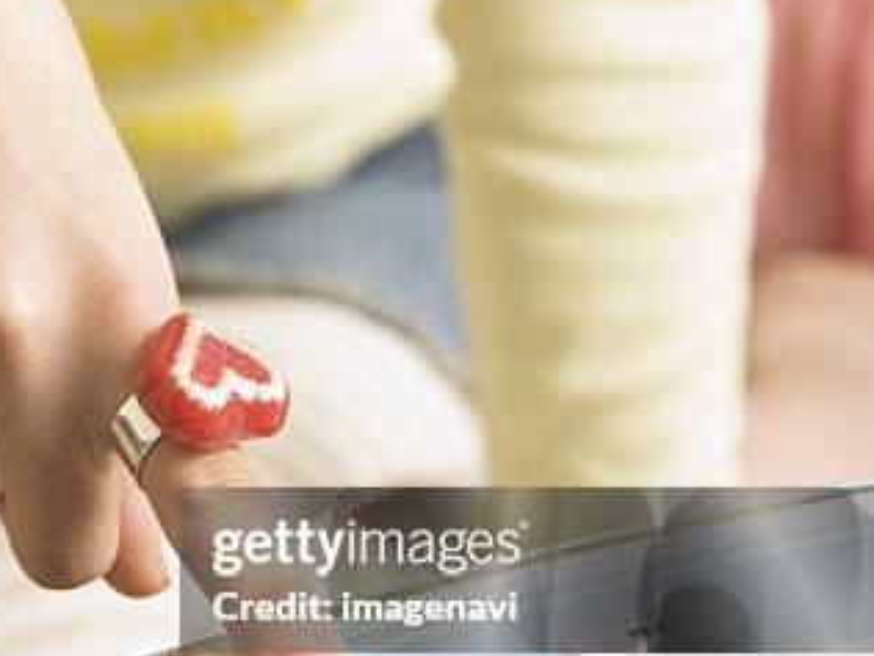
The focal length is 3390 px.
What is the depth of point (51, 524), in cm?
46.1
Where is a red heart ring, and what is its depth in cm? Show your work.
Location: (208, 386)
Edges: (145, 355), (283, 422)
Span in the image = √((283 - 145)² + (422 - 355)²) = 153 px
Real span ≈ 2.0 cm
Depth = focal length × real span / span in the image = 3390 × 2.0 / 153 = 44.3 cm
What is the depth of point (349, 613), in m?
0.451
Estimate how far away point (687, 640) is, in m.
0.442
